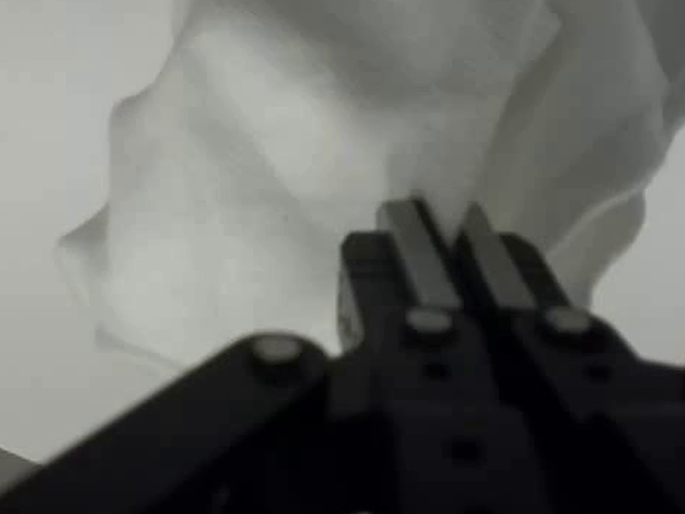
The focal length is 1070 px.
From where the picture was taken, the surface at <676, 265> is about 24.1 inches away.
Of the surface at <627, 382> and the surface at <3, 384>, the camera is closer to the surface at <627, 382>.
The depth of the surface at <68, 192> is 26.2 inches.
